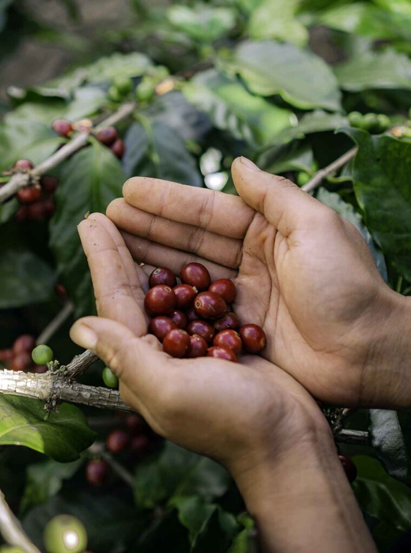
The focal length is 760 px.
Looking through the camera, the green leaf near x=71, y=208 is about 17.2 inches away.
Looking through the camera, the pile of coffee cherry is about 15.7 inches away.
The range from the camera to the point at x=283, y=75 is 19.7 inches.
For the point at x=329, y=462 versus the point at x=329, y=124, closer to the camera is the point at x=329, y=462.
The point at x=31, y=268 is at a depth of 19.0 inches.
